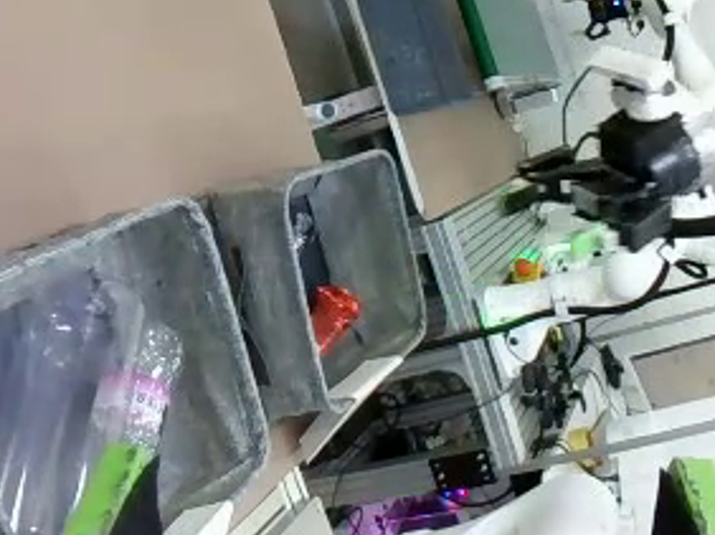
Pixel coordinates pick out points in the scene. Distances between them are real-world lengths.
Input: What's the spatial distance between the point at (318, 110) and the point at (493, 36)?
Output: 45.1 cm
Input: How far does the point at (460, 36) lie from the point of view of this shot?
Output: 206.9 cm
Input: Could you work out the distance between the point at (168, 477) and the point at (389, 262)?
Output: 43.6 cm
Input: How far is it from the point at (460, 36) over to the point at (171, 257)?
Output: 152.2 cm
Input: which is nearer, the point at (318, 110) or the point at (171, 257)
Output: The point at (171, 257)
